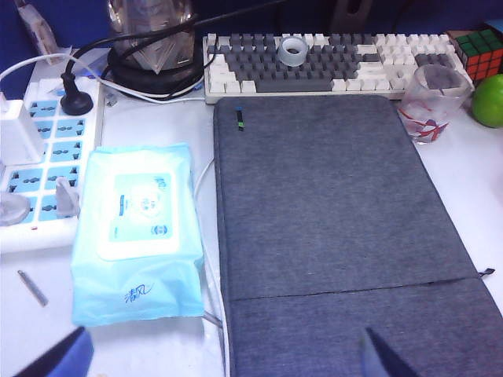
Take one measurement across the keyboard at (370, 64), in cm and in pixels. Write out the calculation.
Actual span ≈ 42.9 cm
Opposite edges: (206, 68), (460, 62)
Span in the image = √((460 − 206)² + (68 − 62)²) = 254 px
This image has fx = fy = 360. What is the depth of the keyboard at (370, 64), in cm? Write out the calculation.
Distance = focal length × actual span ÷ span in the image = 360 × 42.9 ÷ 254 = 60.8 cm
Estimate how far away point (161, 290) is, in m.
0.325
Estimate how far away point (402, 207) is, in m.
0.439
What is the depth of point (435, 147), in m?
0.545
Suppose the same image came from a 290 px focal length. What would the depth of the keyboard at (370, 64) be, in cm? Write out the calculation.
Distance = focal length × actual span ÷ span in the image = 290 × 42.9 ÷ 254 = 49.0 cm
